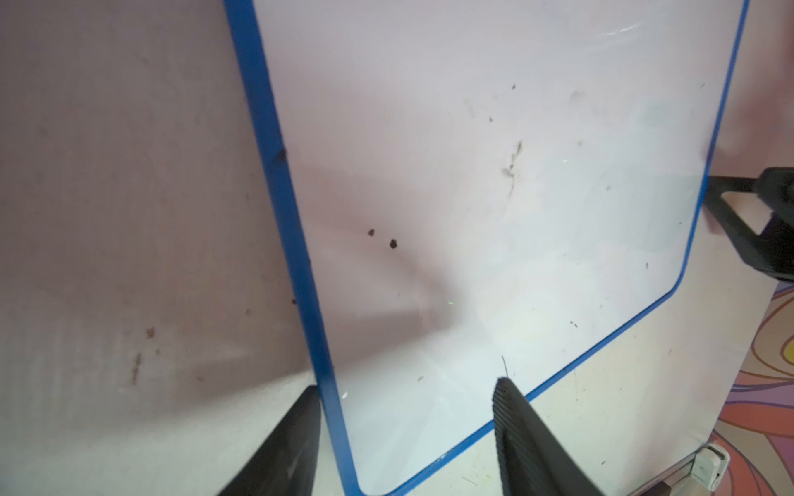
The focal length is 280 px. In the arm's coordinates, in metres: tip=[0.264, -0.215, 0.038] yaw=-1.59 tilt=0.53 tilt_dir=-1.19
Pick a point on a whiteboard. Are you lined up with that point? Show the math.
Whiteboard: at (494, 143)
Where the gripper would land: (368, 357)
Offset right in the picture ≈ 0.053 m
Offset up in the picture ≈ 0.081 m
Picture right, in the arm's axes = (cos(yaw), sin(yaw)) = (cos(-1.59), sin(-1.59)) = (-0.019, -1.000)
Picture up, in the arm's axes = (-sin(yaw), cos(yaw)) = (1.000, -0.019)
Move = offset right × picture right + offset up × picture up = 0.053 × (-0.019, -1.000) + 0.081 × (1.000, -0.019) = (0.080, -0.055) m
New position = tip + move = (0.264, -0.215) + (0.080, -0.055) = (0.344, -0.270) m
Length of the move = √(0.080² + (-0.055)²) = 0.097 m
Lined up (within 0.02 m)? 0.097 ≥ 0.02, so no
